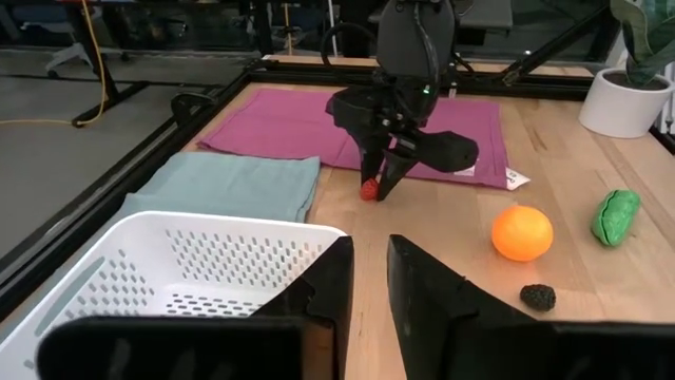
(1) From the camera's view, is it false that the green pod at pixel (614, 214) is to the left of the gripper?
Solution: Yes.
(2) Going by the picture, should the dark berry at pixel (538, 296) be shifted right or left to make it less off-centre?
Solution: Left.
